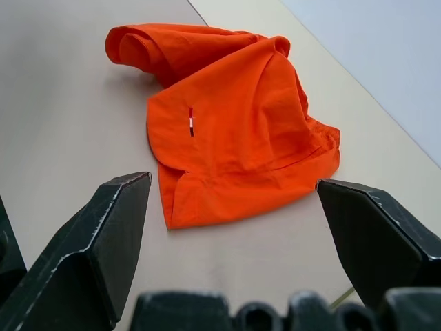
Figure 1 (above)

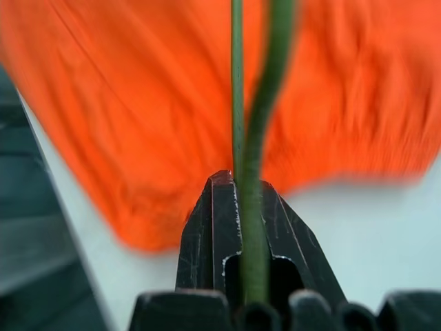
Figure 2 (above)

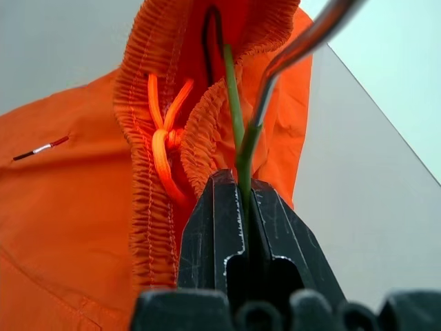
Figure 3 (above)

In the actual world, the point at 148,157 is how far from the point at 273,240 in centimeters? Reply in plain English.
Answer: About 7.0 cm.
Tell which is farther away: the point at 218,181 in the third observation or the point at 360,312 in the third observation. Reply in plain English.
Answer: The farther one is the point at 218,181 in the third observation.
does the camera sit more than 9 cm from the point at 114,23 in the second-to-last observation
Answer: yep
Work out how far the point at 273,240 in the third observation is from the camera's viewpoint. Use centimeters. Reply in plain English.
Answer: It's 6.2 cm away.
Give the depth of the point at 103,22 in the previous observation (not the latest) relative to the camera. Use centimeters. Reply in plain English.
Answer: 20.3 cm or so.
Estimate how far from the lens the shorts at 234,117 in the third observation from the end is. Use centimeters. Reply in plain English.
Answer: Close to 30.8 cm.
